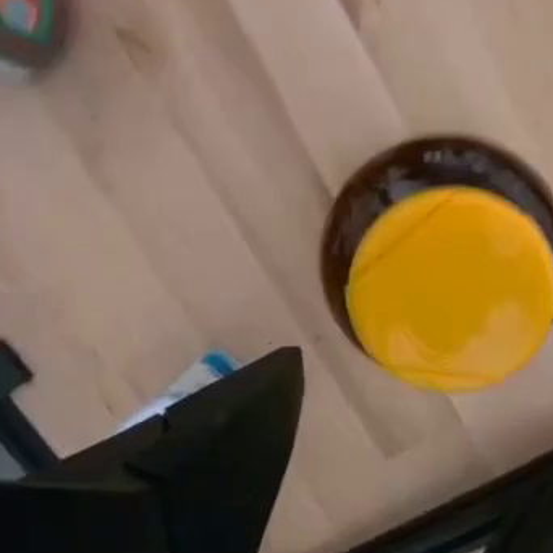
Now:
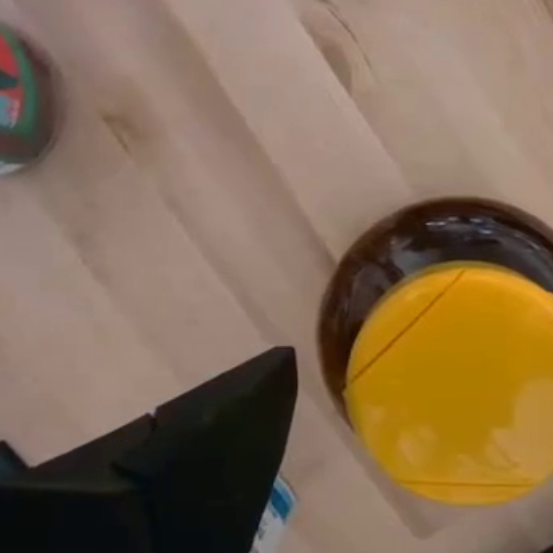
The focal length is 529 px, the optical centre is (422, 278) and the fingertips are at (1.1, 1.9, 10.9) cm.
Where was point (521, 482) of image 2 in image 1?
[488, 375]
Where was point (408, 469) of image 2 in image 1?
[398, 358]
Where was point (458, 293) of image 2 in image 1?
[448, 210]
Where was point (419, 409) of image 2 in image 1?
[408, 305]
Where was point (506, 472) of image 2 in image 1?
[476, 365]
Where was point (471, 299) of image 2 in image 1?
[458, 218]
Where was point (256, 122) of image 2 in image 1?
[264, 49]
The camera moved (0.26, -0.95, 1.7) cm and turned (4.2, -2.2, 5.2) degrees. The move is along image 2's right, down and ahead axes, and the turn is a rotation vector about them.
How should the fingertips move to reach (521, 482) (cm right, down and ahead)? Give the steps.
In image 1: (488, 375)
Lens distortion: small
With the camera's turn undone = (488, 375) rotated by (-4.2, 2.2, -5.2) degrees = (520, 409)
Disparity in y = 409 - 482 = -73 px
Pixels from centre = 409 - 278 = 131 px
Depth = (focal length * move down - pixels from centre * move ahead) / disparity = (529 * (-0.95) - 131 * 1.7) / (-73) = (-502.55 - 222.7) / (-73) = -725.25 / (-73) = 9.9 cm
Right of the camera = (x - centre x) * depth / focal length = (521 - 422) * 9.9 / 529 = 1.9 cm
Down from the camera = (y - centre y) * depth / focal length = (482 - 278) * 9.9 / 529 = 3.8 cm
From the fingertips = (right, down, depth) - fingertips = (1.9, 3.8, 9.9) - (1.1, 1.9, 10.9) = (0.8, 1.9, -1.0) cm
Is that point where the fingertips would close? maybe
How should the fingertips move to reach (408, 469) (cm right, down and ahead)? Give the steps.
In image 1: (398, 358)
Lens distortion: small
With the camera's turn undone = (398, 358) rotated by (-4.2, 2.2, -5.2) degrees = (427, 399)
Disparity in y = 399 - 469 = -70 px
Pixels from centre = 399 - 278 = 121 px
Depth = (focal length * move down - pixels from centre * move ahead) / disparity = (529 * (-0.95) - 121 * 1.7) / (-70) = (-502.55 - 205.7) / (-70) = -708.25 / (-70) = 10.1 cm
Right of the camera = (x - centre x) * depth / focal length = (408 - 422) * 10.1 / 529 = -0.3 cm
Down from the camera = (y - centre y) * depth / focal length = (469 - 278) * 10.1 / 529 = 3.6 cm
From the fingertips = (right, down, depth) - fingertips = (-0.3, 3.6, 10.1) - (1.1, 1.9, 10.9) = (-1.4, 1.7, -0.8) cm
Is that point where the fingertips would close? maybe
